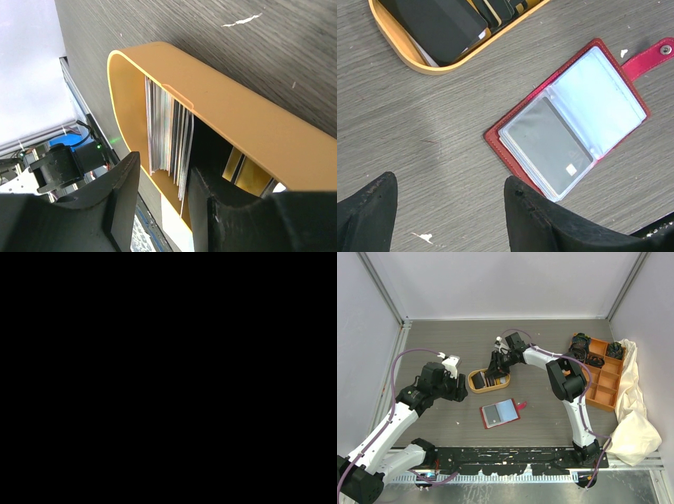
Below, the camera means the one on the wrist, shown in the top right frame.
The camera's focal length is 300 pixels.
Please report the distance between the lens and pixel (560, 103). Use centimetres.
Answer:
Maybe 31.6 centimetres.
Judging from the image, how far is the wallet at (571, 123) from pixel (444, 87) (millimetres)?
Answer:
Around 132 millimetres.
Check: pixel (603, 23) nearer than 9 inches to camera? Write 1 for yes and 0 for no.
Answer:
0
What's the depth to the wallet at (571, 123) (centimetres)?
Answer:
I'd estimate 32.1 centimetres.
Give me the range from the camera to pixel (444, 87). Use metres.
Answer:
The camera is 0.286 metres from pixel (444, 87).
